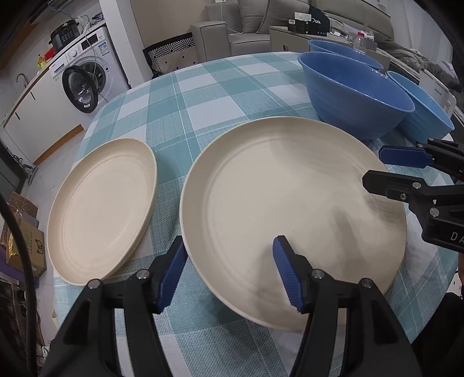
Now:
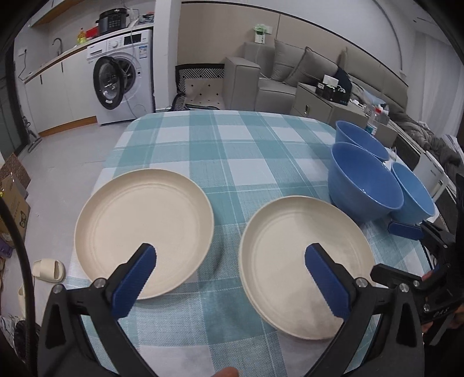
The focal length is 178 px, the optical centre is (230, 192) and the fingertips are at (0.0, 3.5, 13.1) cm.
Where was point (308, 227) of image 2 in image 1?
[291, 155]
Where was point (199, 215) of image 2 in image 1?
[149, 173]
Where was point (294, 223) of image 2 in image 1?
[269, 153]
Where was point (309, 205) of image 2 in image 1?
[288, 128]
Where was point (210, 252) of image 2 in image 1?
[164, 214]
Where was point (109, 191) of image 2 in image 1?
[73, 182]
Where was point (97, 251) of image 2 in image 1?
[68, 245]
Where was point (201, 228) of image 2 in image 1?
[151, 187]
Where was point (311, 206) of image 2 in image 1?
[292, 129]
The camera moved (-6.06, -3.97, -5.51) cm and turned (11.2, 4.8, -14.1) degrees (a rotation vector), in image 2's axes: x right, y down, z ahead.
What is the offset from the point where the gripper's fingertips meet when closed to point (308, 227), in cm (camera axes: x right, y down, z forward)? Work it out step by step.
Same point in image 1: (291, 155)
Lens distortion: too large to triangulate
Depth ≈ 24.0 cm
Right of the camera ≈ 11.4 cm
Down from the camera ≈ 5.1 cm
From the fingertips = (right, down, depth) − fingertips = (11.4, 5.1, 24.0) − (0.0, 3.5, 13.1) = (11.4, 1.6, 10.9) cm
Between the fingers? no
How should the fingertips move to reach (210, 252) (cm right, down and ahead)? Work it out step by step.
Same point in image 1: (164, 214)
Lens distortion: small
Corrected for the turn = (164, 214) rotated by (-11.2, -4.8, 14.1) degrees = (136, 232)
Parallax in x = 136 − 210 = -74 px
Pixels from centre = 136 − 230 = -94 px
Depth = (focal length × move right − pixels from centre × move ahead) / parallax = (178 × (-6.06) − (-94) × (-5.51)) / (-74) = (-1078.68 − 517.94) / (-74) = -1596.62 / (-74) = 21.6 cm
Right of the camera ≈ -2.6 cm
Down from the camera ≈ 7.6 cm
From the fingertips = (right, down, depth) − fingertips = (-2.6, 7.6, 21.6) − (0.0, 3.5, 13.1) = (-2.6, 4.1, 8.5) cm
Between the fingers? no
